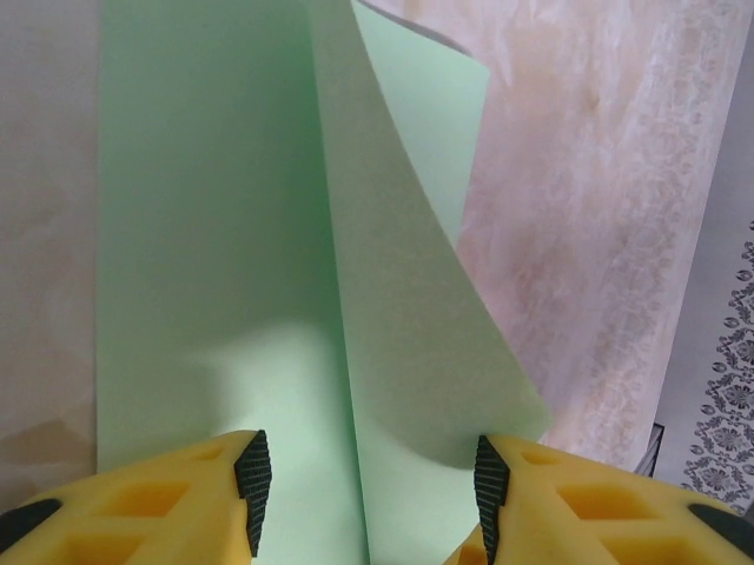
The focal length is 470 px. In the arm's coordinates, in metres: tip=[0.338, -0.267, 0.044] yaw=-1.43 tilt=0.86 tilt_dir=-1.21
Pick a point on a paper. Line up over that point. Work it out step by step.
Paper: at (231, 212)
Spot straight below the gripper: (284, 405)
Offset right in the image ≈ -0.011 m
Offset up in the image ≈ 0.047 m
Image right, in the arm's axes = (cos(yaw), sin(yaw)) = (cos(-1.43), sin(-1.43)) = (0.140, -0.990)
Image up, in the arm's axes = (-sin(yaw), cos(yaw)) = (0.990, 0.140)
Move = offset right · image right + offset up · image up = -0.011 · (0.140, -0.990) + 0.047 · (0.990, 0.140) = (0.045, 0.017) m
Goal = tip + move = (0.338, -0.267) + (0.045, 0.017) = (0.383, -0.250) m
Distance to move = √(0.045² + 0.017²) = 0.048 m
Lined up already (within 0.02 m)? 0.048 ≥ 0.02, so no
